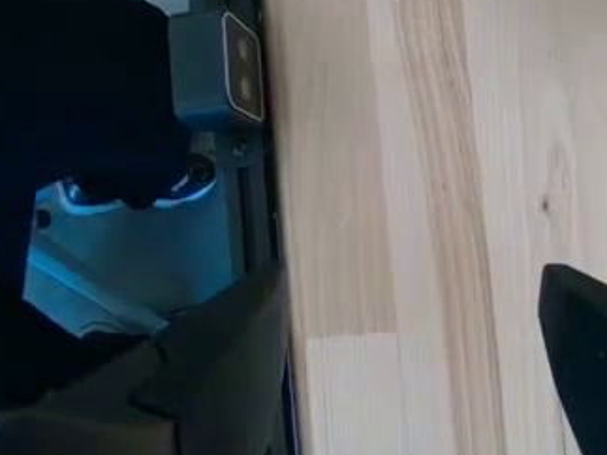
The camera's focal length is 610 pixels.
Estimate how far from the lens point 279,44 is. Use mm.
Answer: 307mm
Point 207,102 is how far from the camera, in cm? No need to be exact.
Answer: 25cm
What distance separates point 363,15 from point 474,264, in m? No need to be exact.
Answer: 0.13m
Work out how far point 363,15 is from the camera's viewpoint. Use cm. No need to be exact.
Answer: 30cm
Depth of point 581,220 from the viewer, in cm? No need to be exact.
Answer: 28cm
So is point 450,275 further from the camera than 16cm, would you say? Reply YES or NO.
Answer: YES
